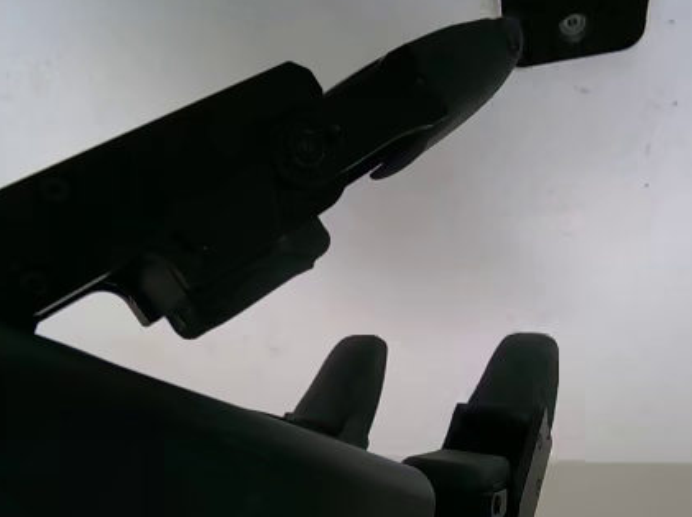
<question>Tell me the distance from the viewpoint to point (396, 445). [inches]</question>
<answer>Approximately 20.9 inches.</answer>
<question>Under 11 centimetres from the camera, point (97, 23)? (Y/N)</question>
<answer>N.</answer>
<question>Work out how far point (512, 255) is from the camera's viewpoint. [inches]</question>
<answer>Approximately 12.0 inches.</answer>
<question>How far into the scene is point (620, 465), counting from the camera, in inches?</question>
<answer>Approximately 22.5 inches.</answer>
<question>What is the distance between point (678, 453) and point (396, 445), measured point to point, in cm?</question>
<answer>Approximately 25.5 centimetres.</answer>
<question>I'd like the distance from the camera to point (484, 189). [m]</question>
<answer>Approximately 0.269 metres.</answer>
